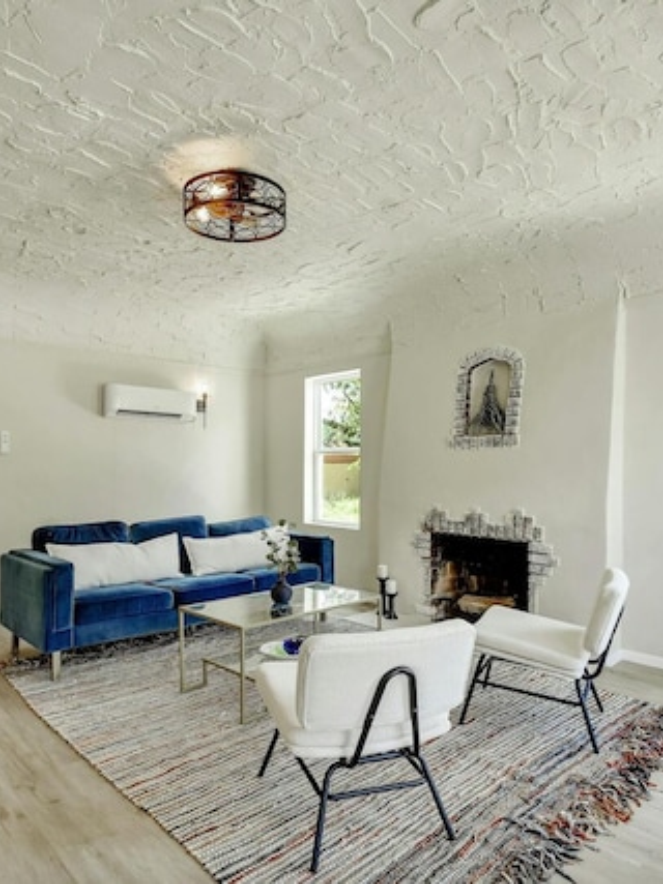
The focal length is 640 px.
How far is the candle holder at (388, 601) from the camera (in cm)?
466.0
